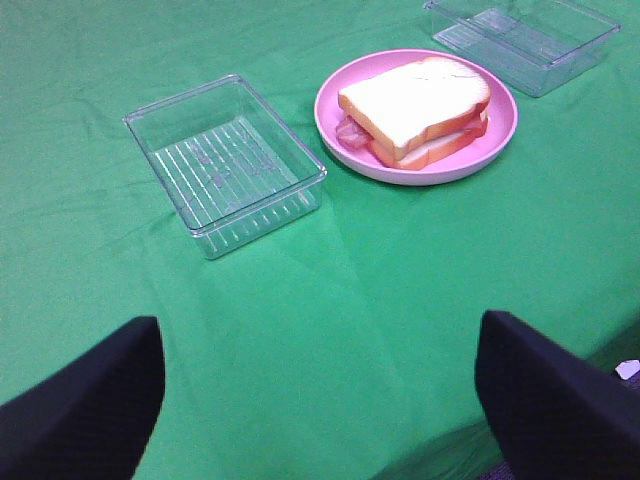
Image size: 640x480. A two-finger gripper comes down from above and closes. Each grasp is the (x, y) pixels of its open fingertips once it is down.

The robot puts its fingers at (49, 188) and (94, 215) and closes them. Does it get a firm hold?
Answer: No

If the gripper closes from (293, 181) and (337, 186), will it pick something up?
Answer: Yes

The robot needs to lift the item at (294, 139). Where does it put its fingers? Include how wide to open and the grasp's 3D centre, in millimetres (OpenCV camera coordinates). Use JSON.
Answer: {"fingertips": [[142, 213], [193, 185]], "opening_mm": 55, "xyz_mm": [-144, -18, 477]}

